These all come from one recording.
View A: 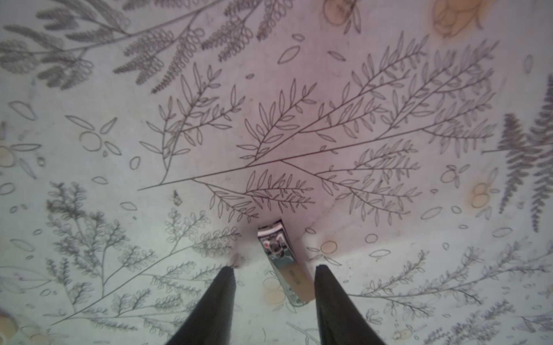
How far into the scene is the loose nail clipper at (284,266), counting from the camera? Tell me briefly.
About 9.9 cm.
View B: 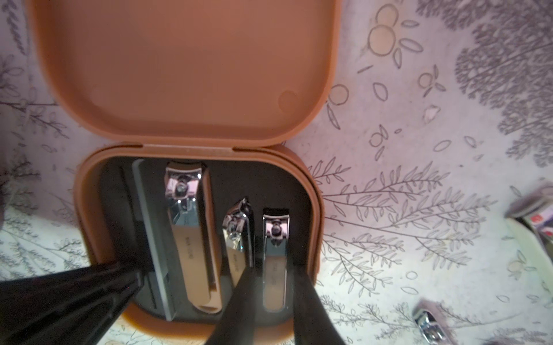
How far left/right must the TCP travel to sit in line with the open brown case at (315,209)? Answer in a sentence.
That's 1.7 cm right.
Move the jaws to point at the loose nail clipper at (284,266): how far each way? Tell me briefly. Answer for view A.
Just 0.5 cm right and 0.3 cm up.
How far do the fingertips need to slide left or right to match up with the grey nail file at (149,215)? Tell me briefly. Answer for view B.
5.9 cm left or so.
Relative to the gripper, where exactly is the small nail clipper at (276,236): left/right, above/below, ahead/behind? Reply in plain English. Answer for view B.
0.1 cm right, 2.2 cm up and 0.5 cm forward in the gripper frame.
